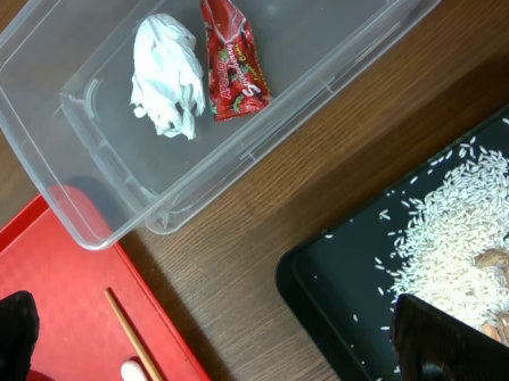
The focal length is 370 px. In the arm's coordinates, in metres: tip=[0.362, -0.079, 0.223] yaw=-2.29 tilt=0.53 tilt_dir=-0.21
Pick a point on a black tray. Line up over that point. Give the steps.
Black tray: pixel (329, 279)
Where the gripper would land: (290, 224)
Error right in the picture: about 0.032 m
Error up in the picture: about -0.045 m
Picture right, in the arm's axes = (cos(yaw), sin(yaw)) = (cos(-2.29), sin(-2.29)) = (-0.659, -0.752)
Picture up, in the arm's axes = (-sin(yaw), cos(yaw)) = (0.752, -0.659)
Move = error right * picture right + error up * picture up = 0.032 * (-0.659, -0.752) + (-0.045) * (0.752, -0.659) = (-0.055, 0.006) m
Goal = tip + move = (0.362, -0.079) + (-0.055, 0.006) = (0.307, -0.073) m
Length of the move = sqrt((-0.055)^2 + 0.006^2) = 0.055 m
Already lined up (within 0.02 m)? 0.055 >= 0.02, so no
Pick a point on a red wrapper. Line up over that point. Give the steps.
Red wrapper: pixel (241, 96)
Where the gripper would land: (290, 224)
Error right in the picture: about -0.036 m
Error up in the picture: about 0.105 m
Picture right, in the arm's axes = (cos(yaw), sin(yaw)) = (cos(-2.29), sin(-2.29)) = (-0.659, -0.752)
Picture up, in the arm's axes = (-sin(yaw), cos(yaw)) = (0.752, -0.659)
Move = error right * picture right + error up * picture up = -0.036 * (-0.659, -0.752) + 0.105 * (0.752, -0.659) = (0.103, -0.042) m
Goal = tip + move = (0.362, -0.079) + (0.103, -0.042) = (0.465, -0.121) m
Length of the move = sqrt(0.103^2 + (-0.042)^2) = 0.111 m
Already lined up (within 0.02 m)? 0.111 >= 0.02, so no
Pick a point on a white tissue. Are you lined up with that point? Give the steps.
White tissue: pixel (167, 69)
Where the gripper would land: (290, 224)
Error right in the picture: about -0.100 m
Error up in the picture: about 0.132 m
Picture right, in the arm's axes = (cos(yaw), sin(yaw)) = (cos(-2.29), sin(-2.29)) = (-0.659, -0.752)
Picture up, in the arm's axes = (-sin(yaw), cos(yaw)) = (0.752, -0.659)
Move = error right * picture right + error up * picture up = -0.100 * (-0.659, -0.752) + 0.132 * (0.752, -0.659) = (0.165, -0.012) m
Goal = tip + move = (0.362, -0.079) + (0.165, -0.012) = (0.527, -0.091) m
Length of the move = sqrt(0.165^2 + (-0.012)^2) = 0.165 m
Lined up (within 0.02 m)? 0.165 >= 0.02, so no
